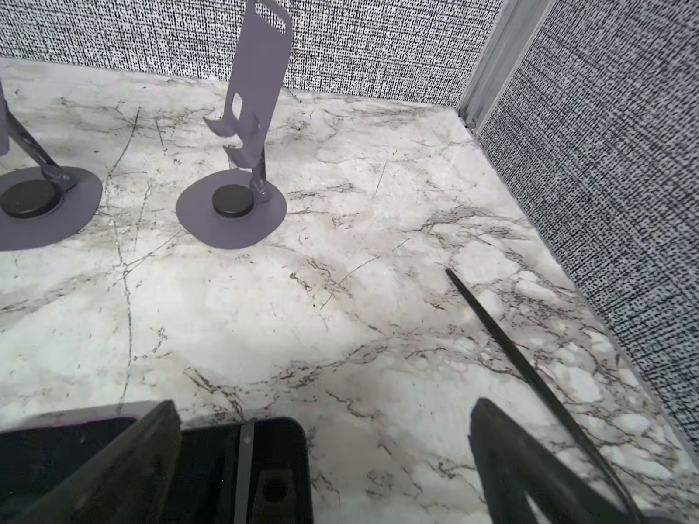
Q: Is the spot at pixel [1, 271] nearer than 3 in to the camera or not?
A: Nope.
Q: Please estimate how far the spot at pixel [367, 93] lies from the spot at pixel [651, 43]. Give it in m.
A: Looks like 0.289 m.
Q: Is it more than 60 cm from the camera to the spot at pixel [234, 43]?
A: Nope.
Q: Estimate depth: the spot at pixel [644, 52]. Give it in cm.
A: Somewhere near 28.2 cm.
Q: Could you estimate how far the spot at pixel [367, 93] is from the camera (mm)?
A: The camera is 430 mm from the spot at pixel [367, 93].
